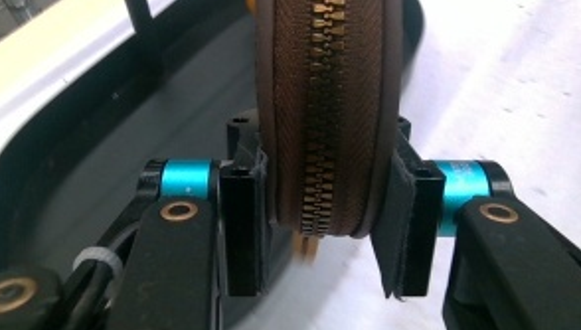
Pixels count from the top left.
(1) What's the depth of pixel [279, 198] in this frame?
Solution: 9.3 cm
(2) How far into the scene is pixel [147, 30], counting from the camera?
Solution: 24.7 cm
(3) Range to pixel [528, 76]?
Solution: 27.9 cm
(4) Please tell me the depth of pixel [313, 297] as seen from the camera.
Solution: 20.4 cm
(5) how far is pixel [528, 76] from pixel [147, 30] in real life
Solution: 24.2 cm
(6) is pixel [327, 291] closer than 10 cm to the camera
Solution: No
